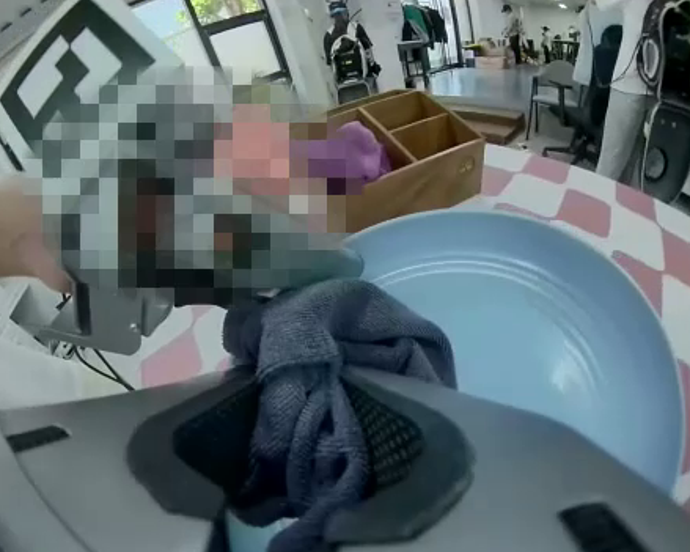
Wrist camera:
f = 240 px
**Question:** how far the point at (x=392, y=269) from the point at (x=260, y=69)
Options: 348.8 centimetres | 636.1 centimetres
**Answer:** 348.8 centimetres

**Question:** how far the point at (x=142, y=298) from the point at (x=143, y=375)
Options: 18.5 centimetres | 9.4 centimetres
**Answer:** 18.5 centimetres

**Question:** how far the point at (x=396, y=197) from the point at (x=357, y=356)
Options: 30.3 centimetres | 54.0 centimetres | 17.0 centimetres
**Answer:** 17.0 centimetres

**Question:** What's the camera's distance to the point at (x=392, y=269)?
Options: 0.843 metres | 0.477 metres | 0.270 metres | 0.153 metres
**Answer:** 0.153 metres

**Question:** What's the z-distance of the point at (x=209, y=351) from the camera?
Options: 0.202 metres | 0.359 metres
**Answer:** 0.202 metres

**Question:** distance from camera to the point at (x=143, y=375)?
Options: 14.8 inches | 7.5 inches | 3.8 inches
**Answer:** 7.5 inches

